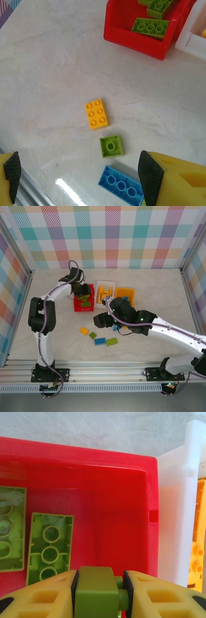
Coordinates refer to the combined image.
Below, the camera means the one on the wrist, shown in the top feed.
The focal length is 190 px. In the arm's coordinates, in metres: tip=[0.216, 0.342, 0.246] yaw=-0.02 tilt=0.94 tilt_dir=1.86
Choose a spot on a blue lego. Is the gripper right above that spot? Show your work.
Blue lego: pixel (119, 184)
Where the gripper would land: (138, 170)
Gap right in the image ≈ -0.028 m
Gap up in the image ≈ -0.019 m
Image right, in the arm's axes = (cos(yaw), sin(yaw)) = (cos(-0.02), sin(-0.02)) = (1.000, -0.020)
Image up, in the arm's axes = (-sin(yaw), cos(yaw)) = (0.020, 1.000)
Move = gap right × image right + gap up × image up = -0.028 × (1.000, -0.020) + (-0.019) × (0.020, 1.000) = (-0.028, -0.018) m
Goal = tip + move = (0.216, 0.342) + (-0.028, -0.018) = (0.188, 0.324) m
Length of the move = √((-0.028)² + (-0.018)²) = 0.033 m
Lined up (within 0.02 m)? 0.033 ≥ 0.02, so no
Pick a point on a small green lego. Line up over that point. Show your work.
Small green lego: pixel (111, 146)
Where the gripper would land: (138, 170)
Gap right in the image ≈ -0.036 m
Gap up in the image ≈ 0.037 m
Image right, in the arm's axes = (cos(yaw), sin(yaw)) = (cos(-0.02), sin(-0.02)) = (1.000, -0.020)
Image up, in the arm's axes = (-sin(yaw), cos(yaw)) = (0.020, 1.000)
Move = gap right × image right + gap up × image up = -0.036 × (1.000, -0.020) + 0.037 × (0.020, 1.000) = (-0.035, 0.038) m
Goal = tip + move = (0.216, 0.342) + (-0.035, 0.038) = (0.181, 0.380) m
Length of the move = √((-0.035)² + 0.038²) = 0.052 m
Lined up before the move (within 0.02 m)? 0.052 ≥ 0.02, so no
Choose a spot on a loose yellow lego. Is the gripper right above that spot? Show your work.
Loose yellow lego: pixel (96, 114)
Where the gripper would land: (138, 170)
Gap right in the image ≈ -0.057 m
Gap up in the image ≈ 0.091 m
Image right, in the arm's axes = (cos(yaw), sin(yaw)) = (cos(-0.02), sin(-0.02)) = (1.000, -0.020)
Image up, in the arm's axes = (-sin(yaw), cos(yaw)) = (0.020, 1.000)
Move = gap right × image right + gap up × image up = -0.057 × (1.000, -0.020) + 0.091 × (0.020, 1.000) = (-0.055, 0.092) m
Goal = tip + move = (0.216, 0.342) + (-0.055, 0.092) = (0.161, 0.434) m
Length of the move = √((-0.055)² + 0.092²) = 0.107 m
Lined up (within 0.02 m)? 0.107 ≥ 0.02, so no
